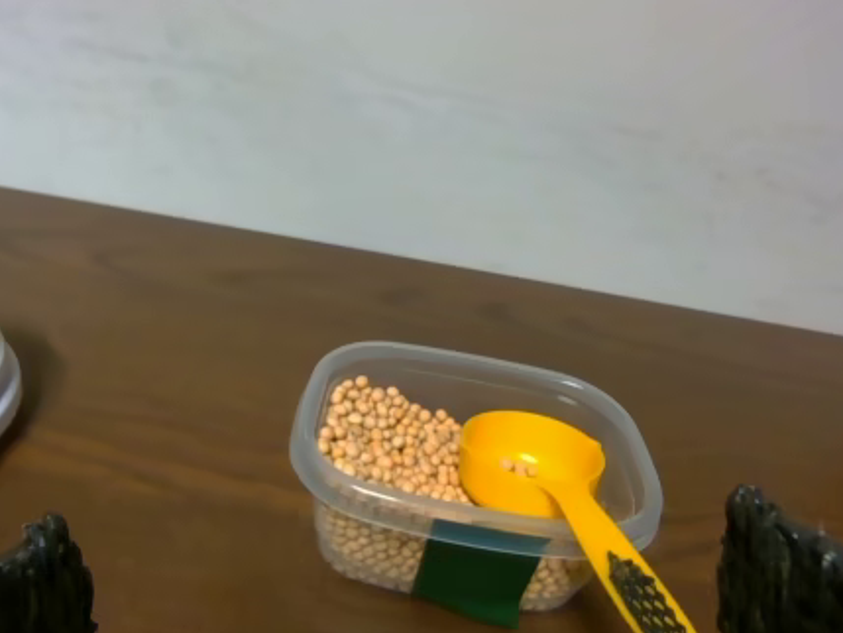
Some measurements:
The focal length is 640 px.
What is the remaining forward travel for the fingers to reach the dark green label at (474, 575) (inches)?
Around 5 inches
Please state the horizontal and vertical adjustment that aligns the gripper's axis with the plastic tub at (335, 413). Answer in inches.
Left: 1 inch, down: 3 inches
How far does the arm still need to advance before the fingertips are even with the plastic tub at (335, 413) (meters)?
Around 0.19 meters
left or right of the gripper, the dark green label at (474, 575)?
Right
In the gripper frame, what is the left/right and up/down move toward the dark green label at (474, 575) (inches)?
Right: 1 inch, down: 5 inches
